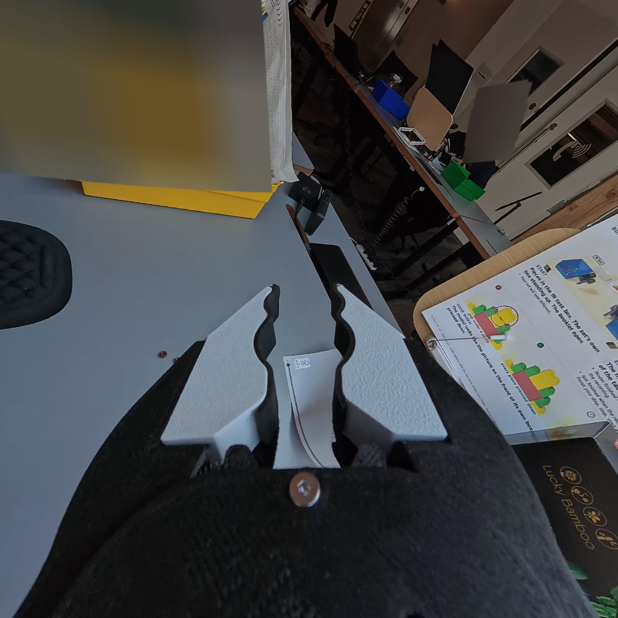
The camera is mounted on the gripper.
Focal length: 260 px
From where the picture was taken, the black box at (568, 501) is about 0.209 m away.
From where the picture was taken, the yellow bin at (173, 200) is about 0.417 m away.
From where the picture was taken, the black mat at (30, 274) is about 0.266 m away.
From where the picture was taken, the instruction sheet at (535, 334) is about 0.330 m away.
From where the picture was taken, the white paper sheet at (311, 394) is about 0.388 m away.
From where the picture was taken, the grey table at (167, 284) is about 0.360 m away.
